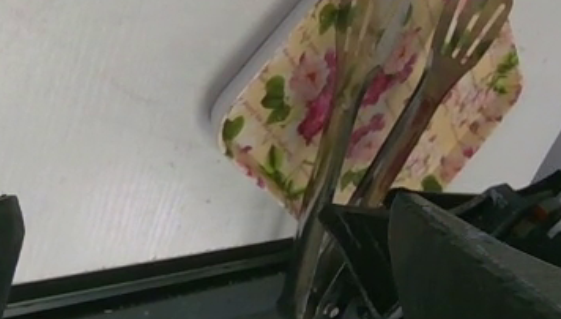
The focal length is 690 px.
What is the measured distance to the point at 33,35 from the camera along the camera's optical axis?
0.903 ft

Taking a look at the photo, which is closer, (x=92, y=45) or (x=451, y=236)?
(x=451, y=236)

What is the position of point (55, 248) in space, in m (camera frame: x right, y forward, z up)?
(-0.118, 0.351, -0.047)

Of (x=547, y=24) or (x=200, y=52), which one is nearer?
(x=200, y=52)

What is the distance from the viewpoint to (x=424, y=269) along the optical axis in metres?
0.128

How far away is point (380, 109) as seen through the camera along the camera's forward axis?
1.600 ft

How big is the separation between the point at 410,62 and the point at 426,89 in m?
0.021

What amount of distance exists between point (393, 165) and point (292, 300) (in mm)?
141

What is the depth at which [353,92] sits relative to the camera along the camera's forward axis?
1.466 ft

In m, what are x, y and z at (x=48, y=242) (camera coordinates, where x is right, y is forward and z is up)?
(-0.120, 0.345, -0.043)

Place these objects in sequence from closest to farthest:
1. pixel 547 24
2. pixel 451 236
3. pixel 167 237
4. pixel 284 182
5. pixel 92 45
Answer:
pixel 451 236, pixel 92 45, pixel 167 237, pixel 284 182, pixel 547 24

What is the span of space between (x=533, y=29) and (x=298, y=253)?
11.04 inches

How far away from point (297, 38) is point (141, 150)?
0.357 feet

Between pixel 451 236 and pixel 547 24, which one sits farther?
pixel 547 24

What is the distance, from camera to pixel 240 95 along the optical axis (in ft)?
1.199

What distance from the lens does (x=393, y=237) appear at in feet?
0.490

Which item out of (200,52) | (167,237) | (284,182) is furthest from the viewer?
(284,182)

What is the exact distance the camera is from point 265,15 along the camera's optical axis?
364 millimetres

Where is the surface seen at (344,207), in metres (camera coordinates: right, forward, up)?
(0.037, 0.421, -0.028)

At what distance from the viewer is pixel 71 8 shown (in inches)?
11.04

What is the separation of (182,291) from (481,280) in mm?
380

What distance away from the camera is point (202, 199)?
1.359ft

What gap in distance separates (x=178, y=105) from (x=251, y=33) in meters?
0.055
